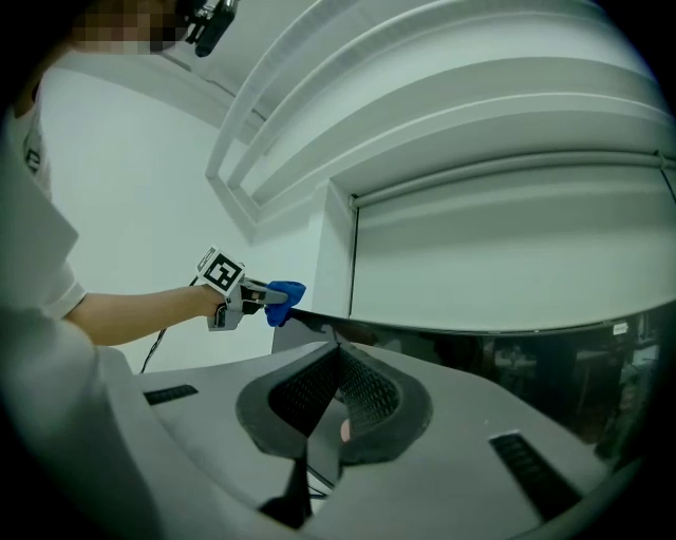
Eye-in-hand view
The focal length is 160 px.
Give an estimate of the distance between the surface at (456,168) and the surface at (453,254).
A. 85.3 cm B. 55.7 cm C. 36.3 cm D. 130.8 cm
C. 36.3 cm
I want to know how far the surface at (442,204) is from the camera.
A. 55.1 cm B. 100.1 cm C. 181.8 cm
A. 55.1 cm
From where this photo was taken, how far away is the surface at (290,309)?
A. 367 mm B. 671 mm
A. 367 mm
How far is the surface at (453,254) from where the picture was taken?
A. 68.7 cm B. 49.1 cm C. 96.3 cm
B. 49.1 cm
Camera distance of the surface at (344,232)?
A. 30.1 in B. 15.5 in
A. 30.1 in
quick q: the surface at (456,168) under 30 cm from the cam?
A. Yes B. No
B. No
